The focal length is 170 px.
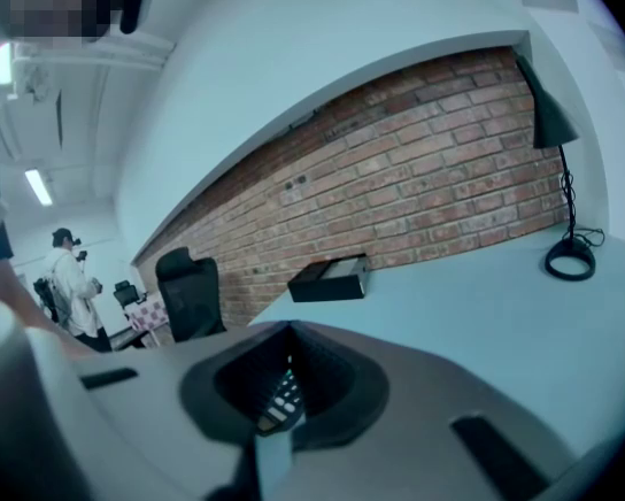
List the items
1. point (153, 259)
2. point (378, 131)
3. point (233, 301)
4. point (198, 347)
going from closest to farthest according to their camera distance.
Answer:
point (198, 347), point (378, 131), point (233, 301), point (153, 259)

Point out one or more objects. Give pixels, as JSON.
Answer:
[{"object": "person", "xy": [70, 286]}]

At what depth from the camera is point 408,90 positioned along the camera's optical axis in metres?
0.412

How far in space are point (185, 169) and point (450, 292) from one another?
130.1 cm

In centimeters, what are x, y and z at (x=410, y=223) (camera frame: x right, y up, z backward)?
(34.2, 8.9, -56.1)

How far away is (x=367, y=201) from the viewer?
60.0cm

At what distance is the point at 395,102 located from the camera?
1.465 ft

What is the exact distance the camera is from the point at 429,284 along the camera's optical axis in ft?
1.427

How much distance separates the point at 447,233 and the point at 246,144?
83.0 cm

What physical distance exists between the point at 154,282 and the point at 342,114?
3.236 metres

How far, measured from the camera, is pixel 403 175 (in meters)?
0.522

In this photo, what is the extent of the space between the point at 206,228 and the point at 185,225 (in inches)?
12.67

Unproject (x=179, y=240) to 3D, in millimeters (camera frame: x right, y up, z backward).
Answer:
(-1187, 70, -1289)

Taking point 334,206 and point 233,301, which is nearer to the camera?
point 334,206

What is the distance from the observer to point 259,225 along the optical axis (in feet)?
2.740

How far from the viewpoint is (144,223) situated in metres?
1.367

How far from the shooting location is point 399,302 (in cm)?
41.8

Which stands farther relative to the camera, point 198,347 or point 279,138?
point 279,138
